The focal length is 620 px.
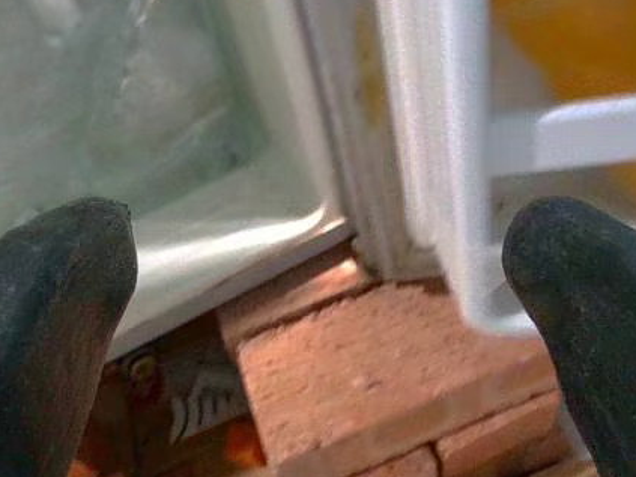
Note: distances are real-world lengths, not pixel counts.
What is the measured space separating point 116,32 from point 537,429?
15.81 inches

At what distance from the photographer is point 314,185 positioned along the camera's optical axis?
41.7 cm

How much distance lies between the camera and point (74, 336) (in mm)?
75

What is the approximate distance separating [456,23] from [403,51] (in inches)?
3.01

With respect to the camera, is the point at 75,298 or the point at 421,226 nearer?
the point at 75,298

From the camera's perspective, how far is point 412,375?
39.5 centimetres

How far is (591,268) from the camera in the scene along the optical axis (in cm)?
8.0

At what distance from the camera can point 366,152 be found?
317 millimetres

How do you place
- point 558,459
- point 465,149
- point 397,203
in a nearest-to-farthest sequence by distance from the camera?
point 465,149 < point 397,203 < point 558,459

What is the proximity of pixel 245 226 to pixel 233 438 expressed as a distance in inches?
10.13

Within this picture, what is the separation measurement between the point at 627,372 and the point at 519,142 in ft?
0.49

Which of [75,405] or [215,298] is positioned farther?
[215,298]

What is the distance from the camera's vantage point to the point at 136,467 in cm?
57.0

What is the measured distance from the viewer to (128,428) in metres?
0.61

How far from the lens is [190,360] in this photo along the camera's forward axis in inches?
25.93

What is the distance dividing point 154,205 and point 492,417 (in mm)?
287

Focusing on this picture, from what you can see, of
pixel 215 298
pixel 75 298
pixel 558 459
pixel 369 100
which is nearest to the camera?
pixel 75 298

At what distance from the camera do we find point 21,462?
0.213 feet

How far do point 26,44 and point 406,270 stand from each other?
268mm

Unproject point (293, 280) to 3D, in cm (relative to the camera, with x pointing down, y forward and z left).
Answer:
(3.1, 45.1, 1.9)

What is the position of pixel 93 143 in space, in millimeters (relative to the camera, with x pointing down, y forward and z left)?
(-65, 408, 154)

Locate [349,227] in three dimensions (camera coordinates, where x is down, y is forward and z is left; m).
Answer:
(-0.007, 0.429, -0.021)

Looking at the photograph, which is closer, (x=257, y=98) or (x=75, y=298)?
(x=75, y=298)
